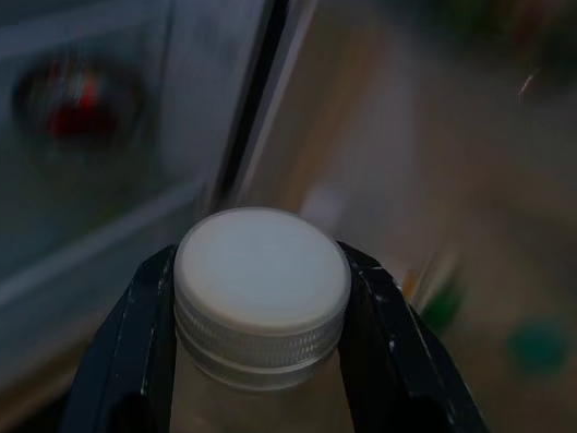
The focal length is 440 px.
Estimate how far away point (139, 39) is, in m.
0.533
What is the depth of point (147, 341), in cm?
7.5
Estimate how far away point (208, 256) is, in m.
0.094
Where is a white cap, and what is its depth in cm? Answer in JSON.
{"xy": [263, 281], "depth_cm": 8.7}
